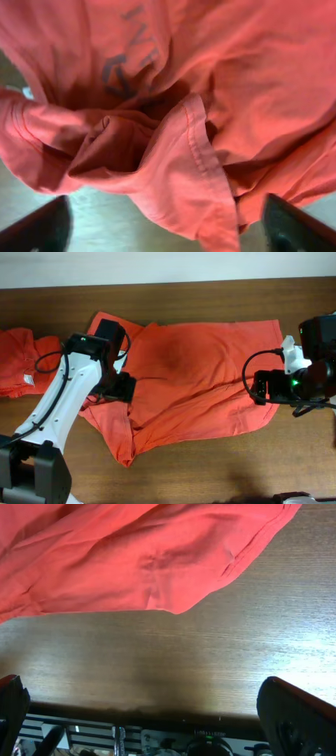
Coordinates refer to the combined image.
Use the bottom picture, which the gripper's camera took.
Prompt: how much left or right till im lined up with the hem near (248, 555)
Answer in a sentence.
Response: The TCP must translate sideways to align with the hem near (248, 555), by 11.8 cm to the right.

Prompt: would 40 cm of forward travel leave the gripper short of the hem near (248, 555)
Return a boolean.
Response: false

